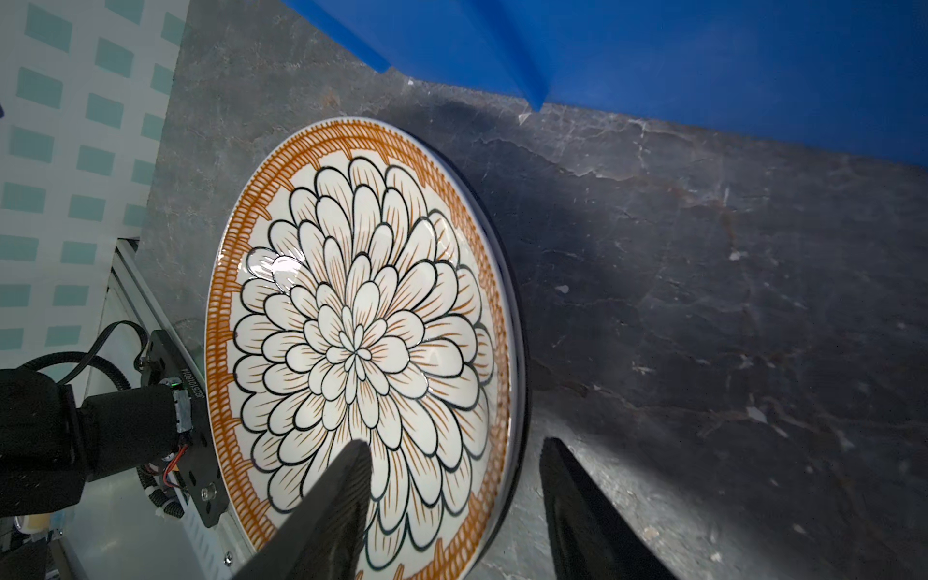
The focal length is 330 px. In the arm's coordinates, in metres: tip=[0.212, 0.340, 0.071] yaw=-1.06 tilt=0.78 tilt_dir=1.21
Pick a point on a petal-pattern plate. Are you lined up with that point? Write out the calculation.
Petal-pattern plate: at (365, 333)
Where the gripper would land if it went straight down: (497, 430)
Error right in the image ≈ -0.081 m
Error up in the image ≈ 0.031 m
Image right, in the arm's axes = (cos(yaw), sin(yaw)) = (cos(-1.06), sin(-1.06)) = (0.489, -0.872)
Image up, in the arm's axes = (-sin(yaw), cos(yaw)) = (0.872, 0.489)
Move = error right × image right + error up × image up = -0.081 × (0.489, -0.872) + 0.031 × (0.872, 0.489) = (-0.013, 0.086) m
New position = tip + move = (0.212, 0.340) + (-0.013, 0.086) = (0.199, 0.426) m
Length of the move = √((-0.013)² + 0.086²) = 0.087 m
Lined up (within 0.02 m)? 0.087 ≥ 0.02, so no
